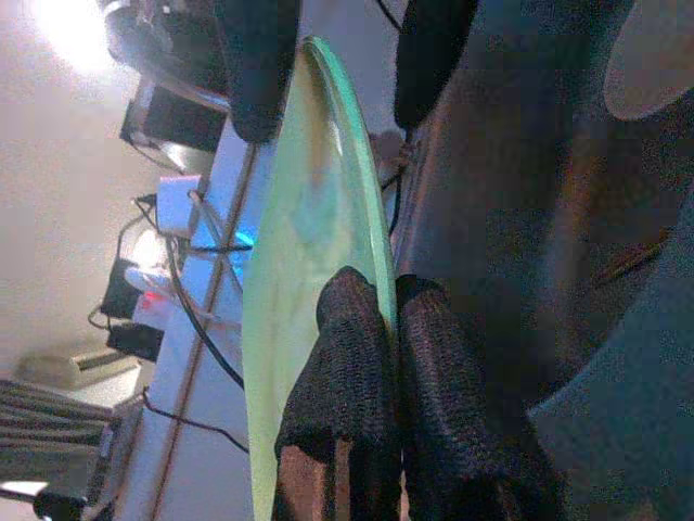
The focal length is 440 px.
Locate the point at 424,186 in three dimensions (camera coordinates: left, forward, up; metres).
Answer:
(-0.079, 0.481, 0.083)

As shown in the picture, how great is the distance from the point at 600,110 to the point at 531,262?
0.178 metres

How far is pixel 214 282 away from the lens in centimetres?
52.0

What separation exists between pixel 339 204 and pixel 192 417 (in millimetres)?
443

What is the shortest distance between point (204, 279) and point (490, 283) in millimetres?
323

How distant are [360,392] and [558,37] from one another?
0.534 metres

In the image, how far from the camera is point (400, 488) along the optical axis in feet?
0.202

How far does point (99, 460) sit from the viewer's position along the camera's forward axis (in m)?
0.461

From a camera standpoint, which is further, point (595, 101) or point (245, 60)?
point (595, 101)

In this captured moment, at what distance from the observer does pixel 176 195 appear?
504 millimetres

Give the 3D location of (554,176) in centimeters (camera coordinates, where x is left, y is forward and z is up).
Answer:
(-21.9, 47.5, 9.3)

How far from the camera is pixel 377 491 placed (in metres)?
0.058

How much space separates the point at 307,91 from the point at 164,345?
0.429 metres

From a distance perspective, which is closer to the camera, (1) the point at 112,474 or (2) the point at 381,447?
(2) the point at 381,447

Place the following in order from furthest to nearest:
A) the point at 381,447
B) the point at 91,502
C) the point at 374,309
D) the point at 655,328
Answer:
the point at 91,502, the point at 655,328, the point at 374,309, the point at 381,447

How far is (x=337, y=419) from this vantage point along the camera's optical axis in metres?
0.060

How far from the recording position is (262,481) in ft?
0.763

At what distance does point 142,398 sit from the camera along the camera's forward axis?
1.656 ft

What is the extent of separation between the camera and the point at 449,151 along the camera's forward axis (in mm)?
480

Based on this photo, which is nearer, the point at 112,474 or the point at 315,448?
the point at 315,448

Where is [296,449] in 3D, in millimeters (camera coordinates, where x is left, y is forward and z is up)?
(8, 61, -26)

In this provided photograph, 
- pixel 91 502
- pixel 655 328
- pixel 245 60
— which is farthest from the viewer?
pixel 91 502

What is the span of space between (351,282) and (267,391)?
0.176 m
